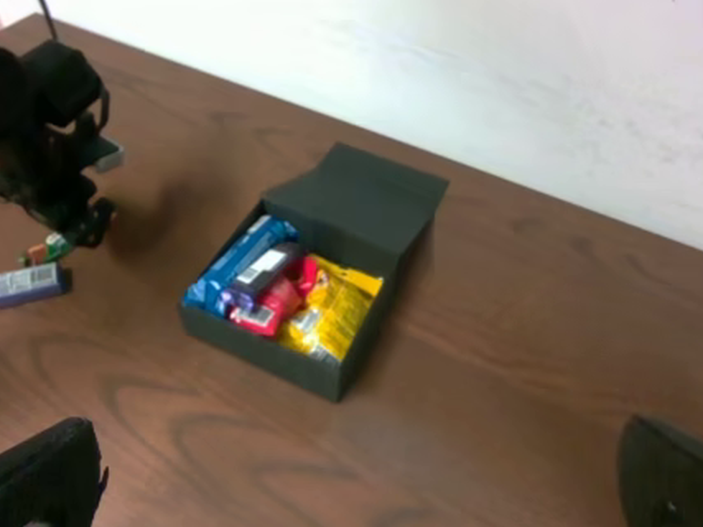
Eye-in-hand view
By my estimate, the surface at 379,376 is 0.629 meters from the camera.
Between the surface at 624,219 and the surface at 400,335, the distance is 0.433 meters.
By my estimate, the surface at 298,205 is 0.684 meters from the camera.
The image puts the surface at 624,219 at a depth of 0.834 meters.
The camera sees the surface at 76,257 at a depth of 0.704 meters.
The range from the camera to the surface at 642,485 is 0.085 meters.
